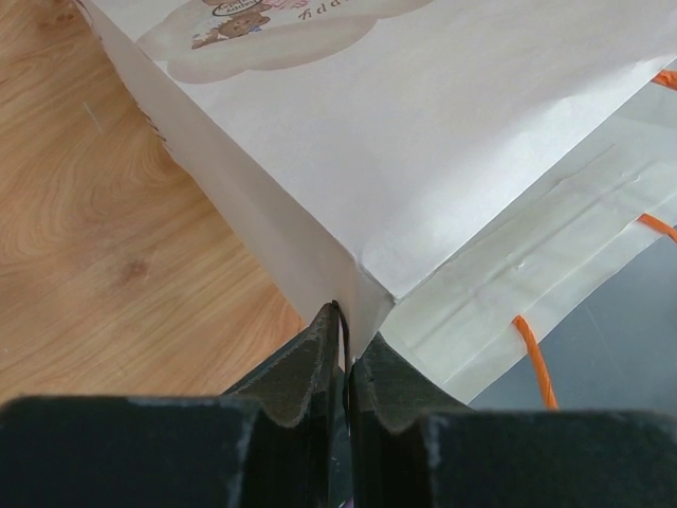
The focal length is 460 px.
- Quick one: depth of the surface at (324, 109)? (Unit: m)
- The camera is 0.115m from the surface at (324, 109).
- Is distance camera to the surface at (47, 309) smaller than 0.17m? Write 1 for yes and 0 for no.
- 0
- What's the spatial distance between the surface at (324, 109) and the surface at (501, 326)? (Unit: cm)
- Somewhere around 13.4cm.
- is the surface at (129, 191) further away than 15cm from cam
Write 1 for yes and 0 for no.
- 1
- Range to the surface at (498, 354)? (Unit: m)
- Close to 0.200m.
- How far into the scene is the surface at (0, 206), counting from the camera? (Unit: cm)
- Depth: 29.3cm.
